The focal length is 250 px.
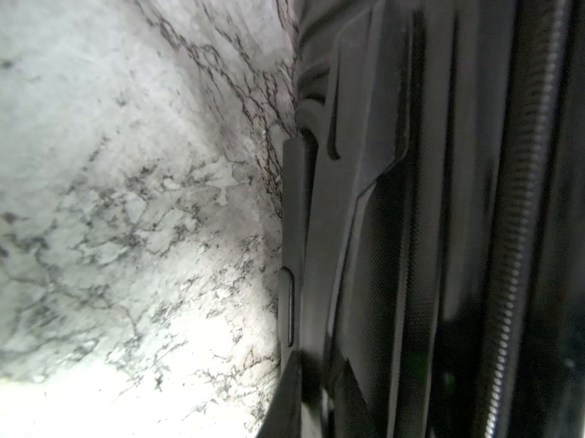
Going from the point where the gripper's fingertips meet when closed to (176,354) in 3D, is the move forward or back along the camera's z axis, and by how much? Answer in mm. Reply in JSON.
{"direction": "forward", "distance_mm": 28}

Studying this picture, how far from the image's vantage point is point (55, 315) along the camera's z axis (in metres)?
0.094

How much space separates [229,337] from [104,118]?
111mm

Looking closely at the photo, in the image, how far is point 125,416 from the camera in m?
0.112

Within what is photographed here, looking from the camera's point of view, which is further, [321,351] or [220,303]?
[220,303]

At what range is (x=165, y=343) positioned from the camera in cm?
11.9

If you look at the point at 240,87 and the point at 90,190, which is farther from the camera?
the point at 240,87

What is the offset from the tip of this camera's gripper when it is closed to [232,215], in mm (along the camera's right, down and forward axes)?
(-38, -54, 38)

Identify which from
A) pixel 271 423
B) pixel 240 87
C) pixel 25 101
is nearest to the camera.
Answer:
pixel 271 423

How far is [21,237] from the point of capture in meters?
0.087

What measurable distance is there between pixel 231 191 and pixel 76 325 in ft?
0.256

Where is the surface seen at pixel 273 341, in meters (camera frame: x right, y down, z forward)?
(-0.012, 0.075, 0.160)

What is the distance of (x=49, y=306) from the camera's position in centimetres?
9.3

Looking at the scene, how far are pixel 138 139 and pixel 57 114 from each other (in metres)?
0.022

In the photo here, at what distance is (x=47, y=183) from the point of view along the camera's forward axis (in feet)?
0.293

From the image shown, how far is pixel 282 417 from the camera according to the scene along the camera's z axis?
0.063 m

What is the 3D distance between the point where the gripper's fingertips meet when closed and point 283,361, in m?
0.052

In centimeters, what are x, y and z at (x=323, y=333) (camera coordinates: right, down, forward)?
(1.0, 3.6, 8.0)

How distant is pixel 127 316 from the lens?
4.25 inches

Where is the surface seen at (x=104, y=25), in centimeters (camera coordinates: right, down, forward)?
(-6.6, -6.4, 9.3)

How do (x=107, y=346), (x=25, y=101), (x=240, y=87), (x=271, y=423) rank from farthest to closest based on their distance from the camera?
1. (x=240, y=87)
2. (x=107, y=346)
3. (x=25, y=101)
4. (x=271, y=423)

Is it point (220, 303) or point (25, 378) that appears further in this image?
point (220, 303)

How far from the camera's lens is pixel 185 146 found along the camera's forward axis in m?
0.114

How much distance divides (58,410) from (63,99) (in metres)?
0.106

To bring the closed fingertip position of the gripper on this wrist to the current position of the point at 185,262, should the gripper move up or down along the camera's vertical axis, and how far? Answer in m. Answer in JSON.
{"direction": "up", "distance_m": 0.032}

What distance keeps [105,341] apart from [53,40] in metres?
0.102

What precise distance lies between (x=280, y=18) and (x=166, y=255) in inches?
5.12
